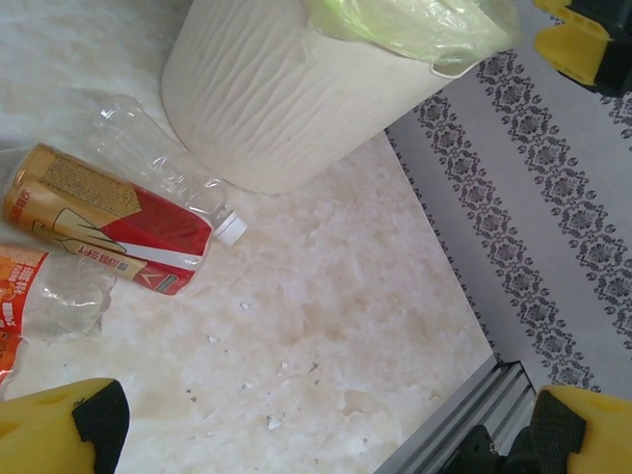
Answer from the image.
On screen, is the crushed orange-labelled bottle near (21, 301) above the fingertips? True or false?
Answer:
true
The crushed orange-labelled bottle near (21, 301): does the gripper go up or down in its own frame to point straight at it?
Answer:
down
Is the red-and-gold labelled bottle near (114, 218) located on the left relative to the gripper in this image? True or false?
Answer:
true
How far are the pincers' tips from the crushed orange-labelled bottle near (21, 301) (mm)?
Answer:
239 millimetres
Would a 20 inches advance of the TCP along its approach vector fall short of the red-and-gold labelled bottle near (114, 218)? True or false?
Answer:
false
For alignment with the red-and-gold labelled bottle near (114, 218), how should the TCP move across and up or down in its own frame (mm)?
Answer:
156 millimetres left, 36 millimetres down
